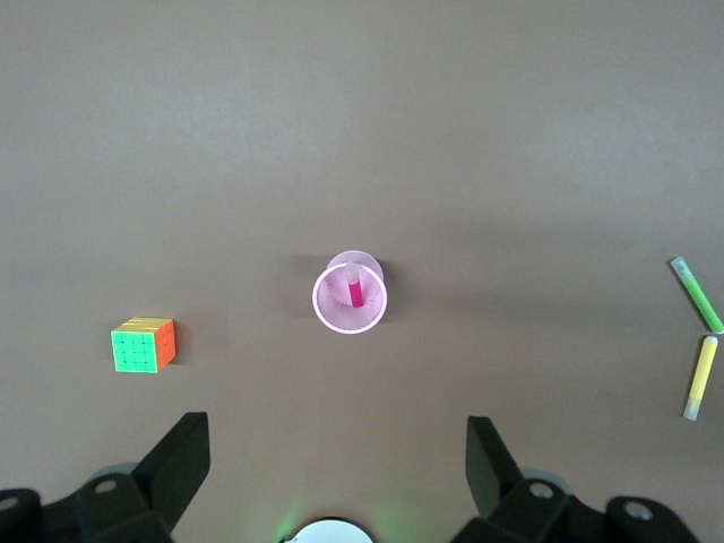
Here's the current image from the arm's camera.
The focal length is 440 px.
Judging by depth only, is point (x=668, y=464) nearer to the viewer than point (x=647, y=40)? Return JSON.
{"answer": false}
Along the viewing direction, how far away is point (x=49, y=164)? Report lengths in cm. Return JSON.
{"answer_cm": 60.1}
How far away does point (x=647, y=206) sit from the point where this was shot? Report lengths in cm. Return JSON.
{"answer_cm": 59.3}
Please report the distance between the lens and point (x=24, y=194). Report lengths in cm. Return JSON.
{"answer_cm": 61.1}
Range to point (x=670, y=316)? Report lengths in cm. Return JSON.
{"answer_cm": 62.8}
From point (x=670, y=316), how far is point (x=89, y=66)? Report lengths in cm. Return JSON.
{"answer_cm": 87.1}
